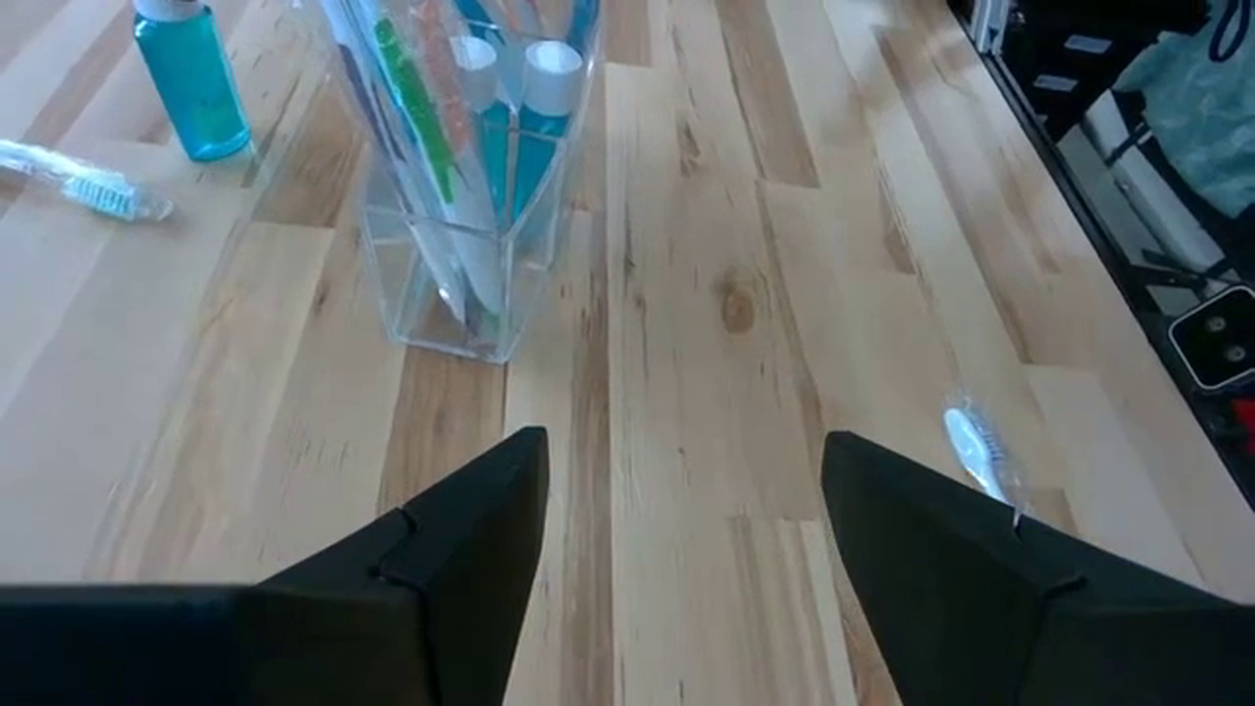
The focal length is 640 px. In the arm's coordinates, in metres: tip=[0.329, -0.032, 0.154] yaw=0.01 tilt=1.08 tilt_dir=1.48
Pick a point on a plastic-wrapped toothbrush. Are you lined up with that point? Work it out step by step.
Plastic-wrapped toothbrush: at (99, 187)
Where the gripper would land if lowered vertically: (587, 688)
Offset right in the picture ~ -0.229 m
Offset up in the picture ~ 0.182 m
Picture right, in the arm's axes = (cos(yaw), sin(yaw)) = (cos(0.01), sin(0.01)) = (1.000, 0.010)
Picture up, in the arm's axes = (-sin(yaw), cos(yaw)) = (-0.010, 1.000)
Move = offset right * picture right + offset up * picture up = -0.229 * (1.000, 0.010) + 0.182 * (-0.010, 1.000) = (-0.231, 0.180) m
New position = tip + move = (0.329, -0.032) + (-0.231, 0.180) = (0.098, 0.148) m
Length of the move = sqrt((-0.231)**2 + 0.180**2) = 0.293 m
Lined up (within 0.02 m)? 0.293 >= 0.02, so no
